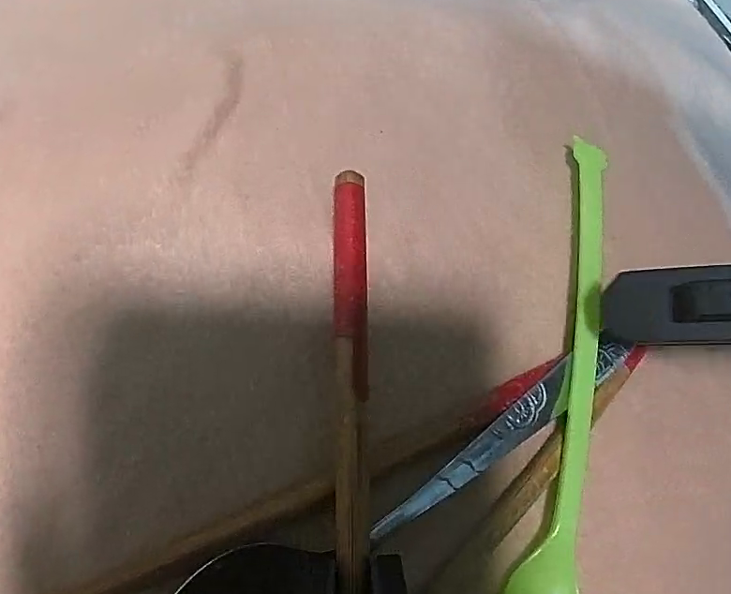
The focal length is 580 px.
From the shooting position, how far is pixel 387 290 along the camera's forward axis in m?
0.165

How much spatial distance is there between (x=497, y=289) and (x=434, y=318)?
0.082 ft

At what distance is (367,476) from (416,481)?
14mm

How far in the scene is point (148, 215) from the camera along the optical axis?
15.4 cm

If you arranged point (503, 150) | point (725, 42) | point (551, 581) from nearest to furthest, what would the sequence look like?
point (551, 581) < point (503, 150) < point (725, 42)

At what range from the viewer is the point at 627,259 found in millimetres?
199

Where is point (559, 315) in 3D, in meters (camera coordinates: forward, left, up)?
(0.179, -0.062, -0.004)

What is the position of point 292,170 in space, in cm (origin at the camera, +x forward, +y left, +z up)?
(17.2, 2.2, 3.9)

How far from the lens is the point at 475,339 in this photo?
6.60 inches

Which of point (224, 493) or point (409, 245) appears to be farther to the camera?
point (409, 245)

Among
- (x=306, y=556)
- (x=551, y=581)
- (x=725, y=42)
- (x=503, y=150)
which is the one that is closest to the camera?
(x=306, y=556)

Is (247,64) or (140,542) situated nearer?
(140,542)

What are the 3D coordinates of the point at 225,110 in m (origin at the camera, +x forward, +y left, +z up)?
(0.174, 0.043, 0.061)

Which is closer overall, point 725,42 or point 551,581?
point 551,581

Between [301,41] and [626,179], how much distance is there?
0.446 feet

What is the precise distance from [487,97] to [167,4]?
12.4cm

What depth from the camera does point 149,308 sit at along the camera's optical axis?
14.5 centimetres

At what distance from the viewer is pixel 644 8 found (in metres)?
0.289

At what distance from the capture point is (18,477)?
0.391ft

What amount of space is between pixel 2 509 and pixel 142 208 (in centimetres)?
8.9

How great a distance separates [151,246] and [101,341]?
0.097 feet

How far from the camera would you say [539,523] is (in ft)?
0.464

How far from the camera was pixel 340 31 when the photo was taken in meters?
0.201
